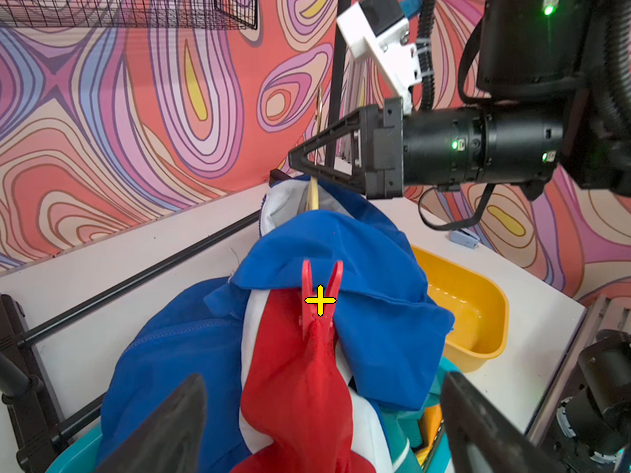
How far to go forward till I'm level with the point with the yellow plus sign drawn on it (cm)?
roughly 9.4 centimeters
